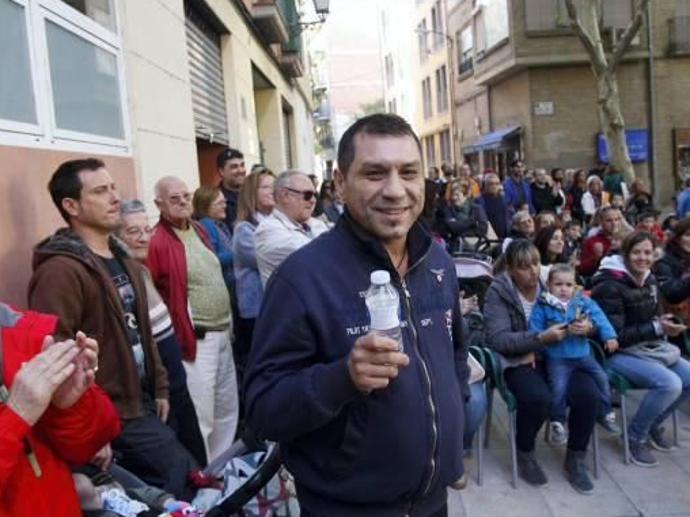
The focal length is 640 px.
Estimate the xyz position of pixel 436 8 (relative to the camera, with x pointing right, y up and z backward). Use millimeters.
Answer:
(4980, 13536, -34759)

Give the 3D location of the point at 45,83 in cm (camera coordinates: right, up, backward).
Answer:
(-159, 93, -344)

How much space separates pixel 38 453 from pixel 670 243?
5.20m

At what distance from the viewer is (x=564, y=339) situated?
4143 millimetres

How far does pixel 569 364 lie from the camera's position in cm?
418

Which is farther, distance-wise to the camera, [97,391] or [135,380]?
[135,380]

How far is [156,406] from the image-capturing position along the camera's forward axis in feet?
9.85

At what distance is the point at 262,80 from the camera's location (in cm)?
1280

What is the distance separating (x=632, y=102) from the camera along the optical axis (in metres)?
22.1

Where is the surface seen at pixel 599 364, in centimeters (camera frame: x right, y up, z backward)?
(174, -72, -437)

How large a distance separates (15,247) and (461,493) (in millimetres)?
2912

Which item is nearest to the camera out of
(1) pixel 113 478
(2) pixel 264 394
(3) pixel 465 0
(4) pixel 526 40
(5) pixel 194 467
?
(2) pixel 264 394

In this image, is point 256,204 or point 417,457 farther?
point 256,204

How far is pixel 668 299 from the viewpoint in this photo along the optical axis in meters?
4.91

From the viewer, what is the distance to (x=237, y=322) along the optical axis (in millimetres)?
4638

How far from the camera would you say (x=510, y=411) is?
162 inches

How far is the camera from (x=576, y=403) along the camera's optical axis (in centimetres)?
404

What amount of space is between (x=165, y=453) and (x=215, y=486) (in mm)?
287

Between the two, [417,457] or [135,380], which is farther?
[135,380]

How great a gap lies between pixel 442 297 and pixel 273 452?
0.86 m

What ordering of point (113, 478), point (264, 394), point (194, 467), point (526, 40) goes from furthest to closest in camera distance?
1. point (526, 40)
2. point (194, 467)
3. point (113, 478)
4. point (264, 394)

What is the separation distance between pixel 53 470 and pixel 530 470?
3.13 m

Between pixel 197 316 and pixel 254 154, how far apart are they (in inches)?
288
